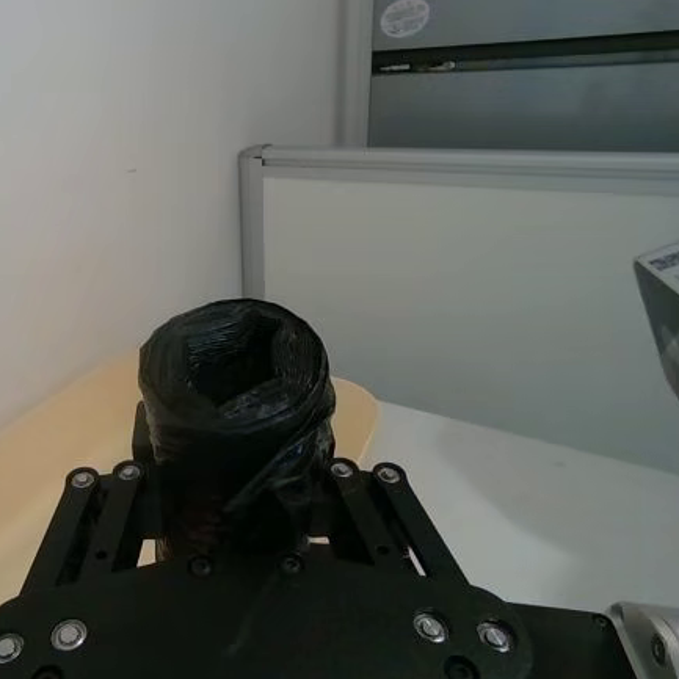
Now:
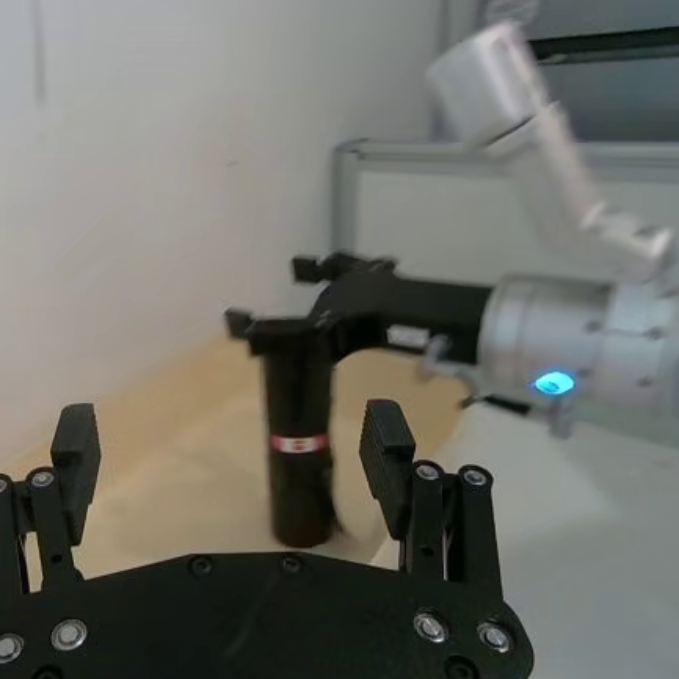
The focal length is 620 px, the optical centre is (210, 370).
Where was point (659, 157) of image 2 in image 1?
[543, 165]
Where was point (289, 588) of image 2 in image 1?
on the gripper
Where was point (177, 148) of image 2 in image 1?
[70, 155]
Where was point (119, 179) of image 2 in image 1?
[6, 190]
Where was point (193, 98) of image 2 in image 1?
[84, 102]
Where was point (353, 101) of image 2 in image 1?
[255, 104]
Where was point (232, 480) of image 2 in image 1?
hidden
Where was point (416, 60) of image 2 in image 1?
[316, 64]
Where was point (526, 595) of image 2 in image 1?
hidden
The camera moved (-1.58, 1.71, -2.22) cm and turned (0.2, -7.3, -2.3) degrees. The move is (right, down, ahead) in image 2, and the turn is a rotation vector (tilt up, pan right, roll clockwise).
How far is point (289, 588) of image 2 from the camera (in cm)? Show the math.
Same point in image 1: it moves with the camera, so can't triangulate
Depth: about 11.2 cm
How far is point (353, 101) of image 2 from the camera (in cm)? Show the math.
Same point in image 1: (255, 104)
Lens distortion: small
Corrected for the turn = (255, 104) rotated by (-0.2, 7.3, 2.3) degrees = (346, 105)
Disparity in x = 346 - 353 = -7 px, too small to triangulate
Depth: about 79.7 cm
